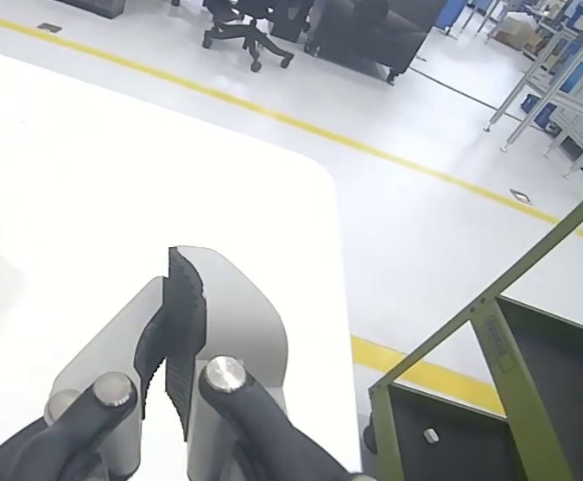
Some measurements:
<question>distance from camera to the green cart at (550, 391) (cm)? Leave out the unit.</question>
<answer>74.8</answer>
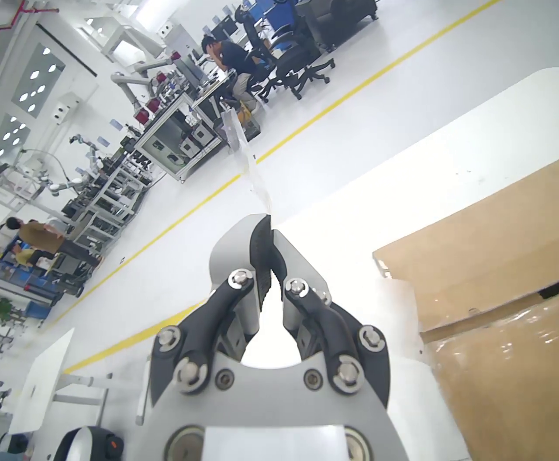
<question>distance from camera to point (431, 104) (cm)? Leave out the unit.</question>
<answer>135.7</answer>
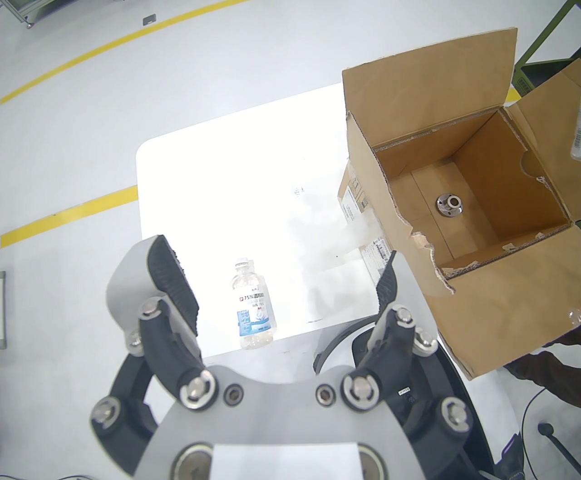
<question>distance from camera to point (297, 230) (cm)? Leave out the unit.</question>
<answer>50.2</answer>
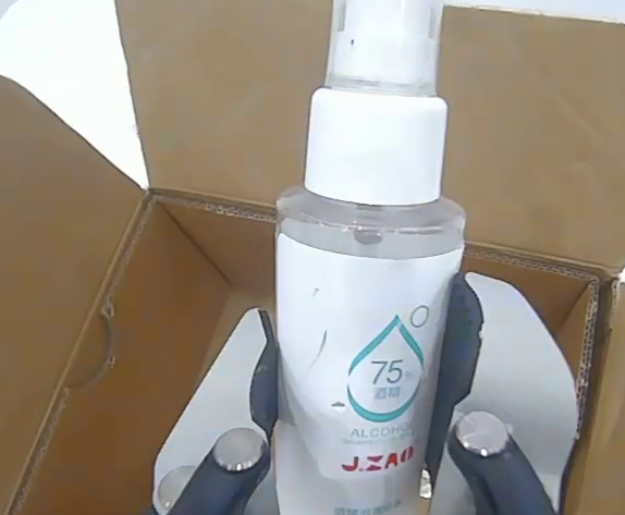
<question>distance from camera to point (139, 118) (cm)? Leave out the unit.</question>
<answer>34.5</answer>
